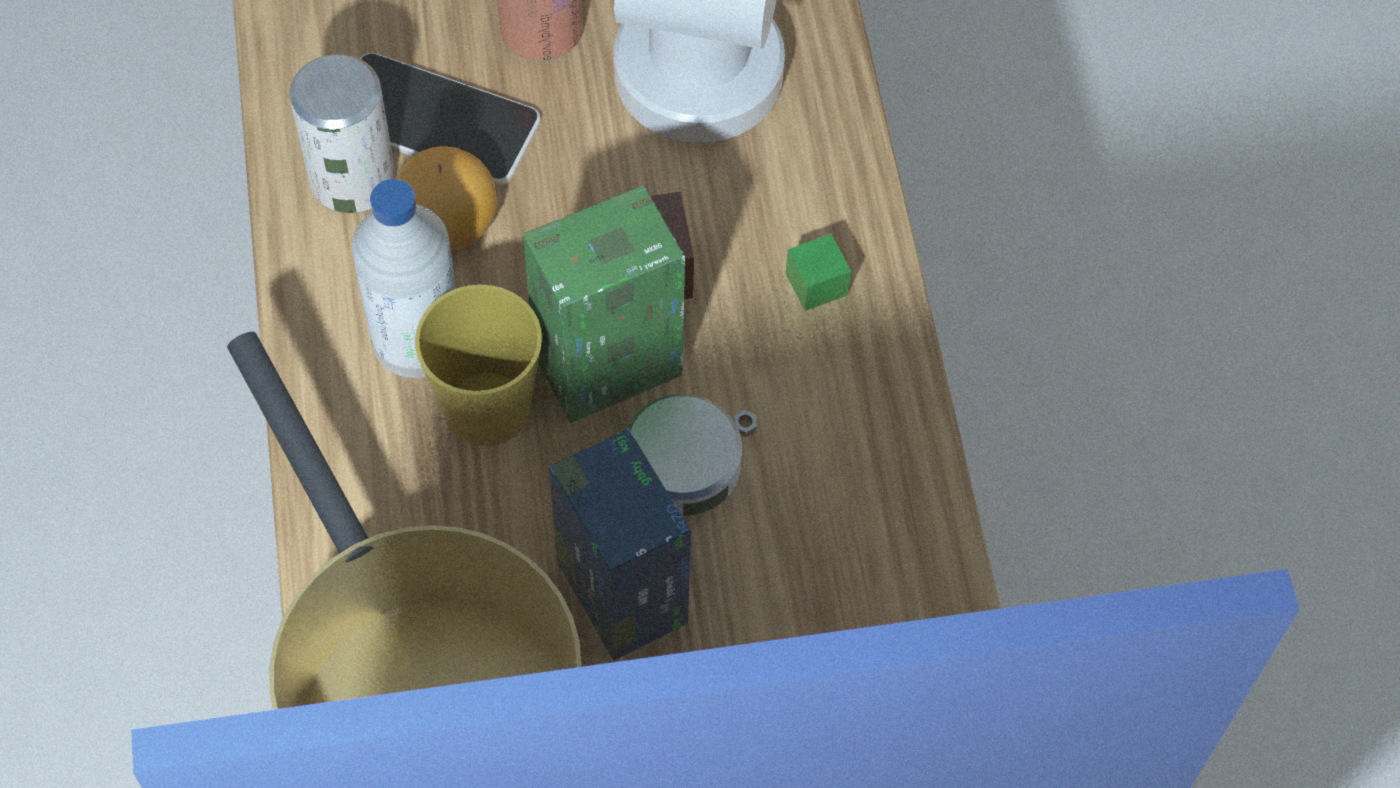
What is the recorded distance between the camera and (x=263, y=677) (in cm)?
228.9

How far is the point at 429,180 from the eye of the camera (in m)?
1.759

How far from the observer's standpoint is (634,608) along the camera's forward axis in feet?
5.242

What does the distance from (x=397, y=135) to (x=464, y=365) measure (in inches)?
8.63

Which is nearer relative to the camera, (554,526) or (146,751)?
(146,751)

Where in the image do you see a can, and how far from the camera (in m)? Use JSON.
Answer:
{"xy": [690, 449], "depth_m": 1.699}

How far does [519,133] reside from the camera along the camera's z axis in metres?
1.857

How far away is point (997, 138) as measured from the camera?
8.524ft

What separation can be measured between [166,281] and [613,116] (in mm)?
795

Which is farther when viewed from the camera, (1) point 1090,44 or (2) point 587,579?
(1) point 1090,44

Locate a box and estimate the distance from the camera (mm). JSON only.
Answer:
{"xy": [621, 543], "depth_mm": 1533}

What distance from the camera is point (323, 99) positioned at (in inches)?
68.14

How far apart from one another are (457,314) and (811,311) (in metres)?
0.274

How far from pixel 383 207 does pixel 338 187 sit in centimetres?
19.9

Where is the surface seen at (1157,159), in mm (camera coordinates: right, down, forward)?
(496, -254, 2589)

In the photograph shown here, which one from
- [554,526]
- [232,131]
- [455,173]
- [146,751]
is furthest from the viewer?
[232,131]

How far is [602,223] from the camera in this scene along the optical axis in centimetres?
162.8

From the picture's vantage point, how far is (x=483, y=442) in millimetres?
1730

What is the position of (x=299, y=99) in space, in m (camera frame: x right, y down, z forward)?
(-0.290, -0.213, 1.730)
